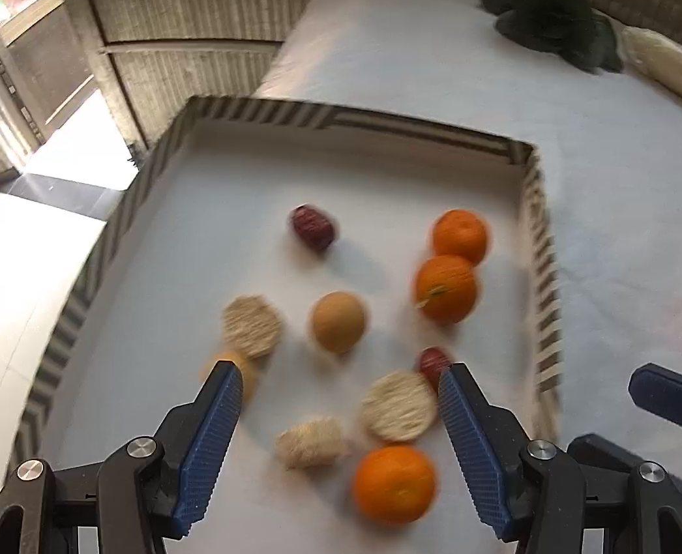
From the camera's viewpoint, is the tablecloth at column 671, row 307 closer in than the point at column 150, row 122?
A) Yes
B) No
A
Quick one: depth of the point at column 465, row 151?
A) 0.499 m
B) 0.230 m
B
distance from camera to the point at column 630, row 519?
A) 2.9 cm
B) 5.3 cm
B
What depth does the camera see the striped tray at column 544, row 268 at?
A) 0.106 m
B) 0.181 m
B
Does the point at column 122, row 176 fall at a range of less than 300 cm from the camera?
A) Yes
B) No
A
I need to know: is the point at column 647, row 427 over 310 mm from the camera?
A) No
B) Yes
A
